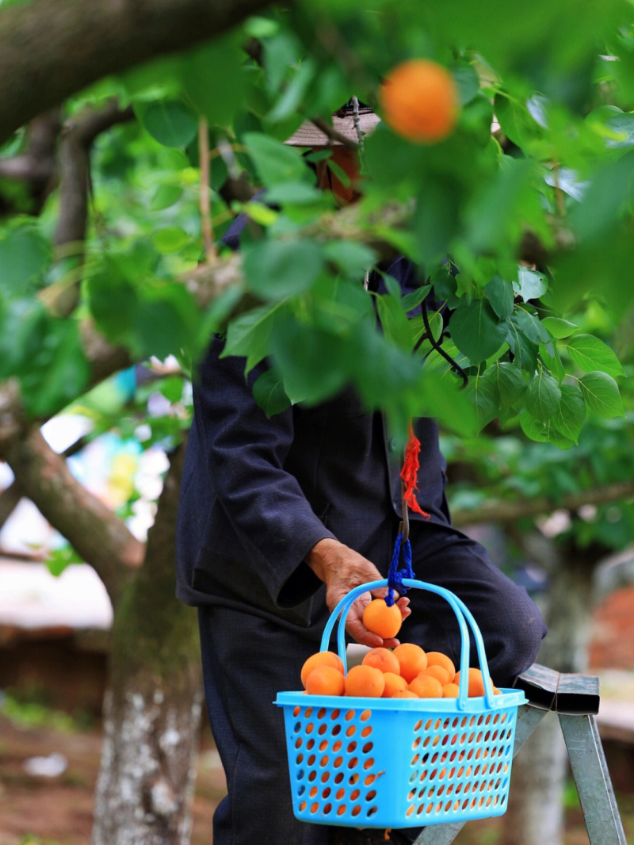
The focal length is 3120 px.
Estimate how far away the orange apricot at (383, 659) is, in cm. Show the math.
Edges: (363, 659), (399, 674)
Real span ≈ 4.3 cm
Span in pixels = sqrt((399 - 363)^2 + (674 - 659)^2) = 39 px
Depth = focal length * real span / span in pixels = 3120 * 4.3 / 39 = 344.0 cm
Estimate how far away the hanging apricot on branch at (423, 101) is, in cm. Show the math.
Edges: (418, 59), (418, 142)
Real span ≈ 7.1 cm
Span in pixels = 142 - 59 = 83 px
Depth = focal length * real span / span in pixels = 3120 * 7.1 / 83 = 266.9 cm
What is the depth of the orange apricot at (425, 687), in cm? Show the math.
Edges: (408, 686), (442, 686)
Real span ≈ 3.6 cm
Span in pixels = 442 - 408 = 34 px
Depth = focal length * real span / span in pixels = 3120 * 3.6 / 34 = 330.4 cm
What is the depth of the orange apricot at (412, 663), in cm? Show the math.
Edges: (397, 645), (421, 673)
Real span ≈ 3.9 cm
Span in pixels = sqrt((421 - 397)^2 + (673 - 645)^2) = 37 px
Depth = focal length * real span / span in pixels = 3120 * 3.9 / 37 = 328.9 cm
